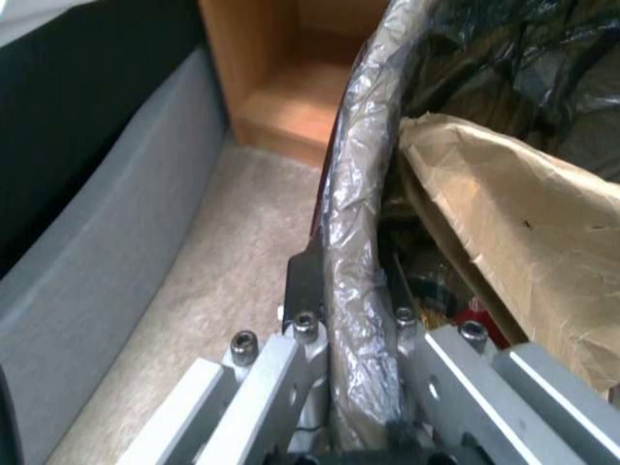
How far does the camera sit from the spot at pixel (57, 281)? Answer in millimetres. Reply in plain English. The distance from the camera to the spot at pixel (57, 281) is 382 millimetres.
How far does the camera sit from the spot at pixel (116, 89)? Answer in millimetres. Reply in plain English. The distance from the camera to the spot at pixel (116, 89) is 426 millimetres.
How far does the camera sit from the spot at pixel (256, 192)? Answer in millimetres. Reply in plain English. The distance from the camera to the spot at pixel (256, 192) is 673 millimetres.
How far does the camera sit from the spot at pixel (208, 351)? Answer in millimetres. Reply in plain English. The distance from the camera to the spot at pixel (208, 351) is 513 millimetres.
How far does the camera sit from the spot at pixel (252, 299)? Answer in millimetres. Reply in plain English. The distance from the camera to the spot at pixel (252, 299) is 565 millimetres.
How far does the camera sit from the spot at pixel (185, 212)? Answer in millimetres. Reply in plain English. The distance from the camera to the spot at pixel (185, 212) is 594 millimetres.
